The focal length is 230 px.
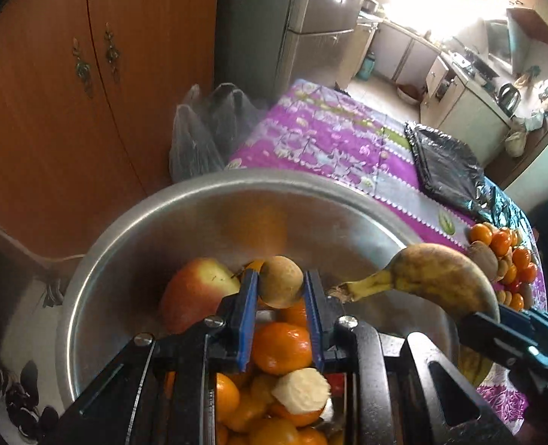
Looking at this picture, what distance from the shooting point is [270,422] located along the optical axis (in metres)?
0.109

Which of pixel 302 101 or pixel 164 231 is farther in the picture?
pixel 302 101

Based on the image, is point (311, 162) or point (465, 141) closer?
point (311, 162)

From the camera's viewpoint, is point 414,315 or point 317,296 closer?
point 317,296

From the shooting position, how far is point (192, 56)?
1.783ft

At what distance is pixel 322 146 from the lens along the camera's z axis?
0.314 m

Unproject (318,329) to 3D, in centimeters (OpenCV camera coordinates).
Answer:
(1.6, 3.9, 7.7)

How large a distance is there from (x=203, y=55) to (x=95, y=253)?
726 mm

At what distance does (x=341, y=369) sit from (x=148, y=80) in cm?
69.1

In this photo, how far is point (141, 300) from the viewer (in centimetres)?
14.8

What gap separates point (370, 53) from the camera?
6.254 ft

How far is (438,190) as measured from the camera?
294 mm

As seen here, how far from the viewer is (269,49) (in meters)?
0.609

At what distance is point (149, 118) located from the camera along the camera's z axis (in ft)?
1.841

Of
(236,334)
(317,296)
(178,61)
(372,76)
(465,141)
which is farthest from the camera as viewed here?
(372,76)

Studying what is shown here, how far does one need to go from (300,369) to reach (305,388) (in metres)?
0.014

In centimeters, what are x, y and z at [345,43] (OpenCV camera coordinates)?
(33.2, -84.5, 81.6)

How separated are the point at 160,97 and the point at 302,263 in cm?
64.1

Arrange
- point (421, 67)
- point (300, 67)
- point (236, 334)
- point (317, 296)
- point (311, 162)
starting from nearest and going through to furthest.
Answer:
point (236, 334)
point (317, 296)
point (311, 162)
point (300, 67)
point (421, 67)

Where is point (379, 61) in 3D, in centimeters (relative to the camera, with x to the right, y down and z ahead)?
(124.4, -191.8, 207.1)

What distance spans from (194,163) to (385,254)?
1.890 ft

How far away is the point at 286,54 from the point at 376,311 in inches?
29.20

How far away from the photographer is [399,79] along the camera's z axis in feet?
6.859
